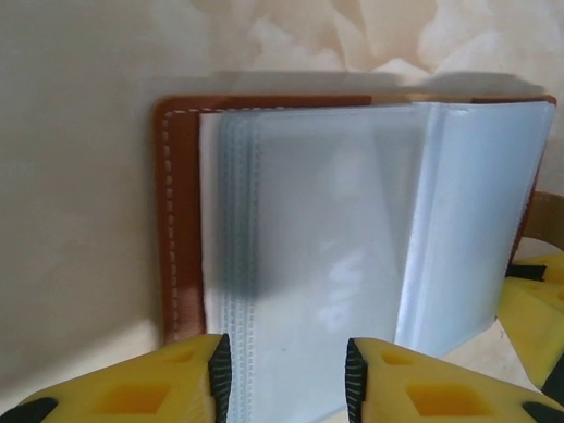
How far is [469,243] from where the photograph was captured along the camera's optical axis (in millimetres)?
151

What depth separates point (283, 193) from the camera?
0.327 feet

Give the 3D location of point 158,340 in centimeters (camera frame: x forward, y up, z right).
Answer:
(10.6, -3.2, -3.0)

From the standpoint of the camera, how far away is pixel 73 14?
0.075m

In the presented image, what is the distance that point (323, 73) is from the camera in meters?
0.108

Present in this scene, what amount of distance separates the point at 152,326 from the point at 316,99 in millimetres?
69

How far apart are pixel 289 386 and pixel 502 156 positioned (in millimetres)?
104

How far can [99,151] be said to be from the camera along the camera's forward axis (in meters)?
0.085

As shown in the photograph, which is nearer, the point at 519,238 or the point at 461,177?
the point at 461,177

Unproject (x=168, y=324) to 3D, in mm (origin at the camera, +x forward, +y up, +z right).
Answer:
(103, -27, -27)

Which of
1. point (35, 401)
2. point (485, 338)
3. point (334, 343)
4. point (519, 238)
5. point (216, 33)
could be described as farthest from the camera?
point (485, 338)

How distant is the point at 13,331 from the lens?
87 mm

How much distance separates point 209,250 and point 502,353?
195 mm

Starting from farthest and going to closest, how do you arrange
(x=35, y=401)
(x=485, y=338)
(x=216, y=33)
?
(x=485, y=338) → (x=216, y=33) → (x=35, y=401)

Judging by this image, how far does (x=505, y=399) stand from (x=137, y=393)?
0.059 m

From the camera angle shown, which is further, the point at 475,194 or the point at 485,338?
the point at 485,338

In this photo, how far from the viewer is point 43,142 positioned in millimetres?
79

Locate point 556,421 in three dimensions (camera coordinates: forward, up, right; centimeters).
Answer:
(6.0, -2.9, 3.8)

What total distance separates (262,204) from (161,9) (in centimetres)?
4.5

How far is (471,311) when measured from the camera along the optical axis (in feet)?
0.557

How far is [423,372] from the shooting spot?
7.4 centimetres

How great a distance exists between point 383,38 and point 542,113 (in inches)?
3.07
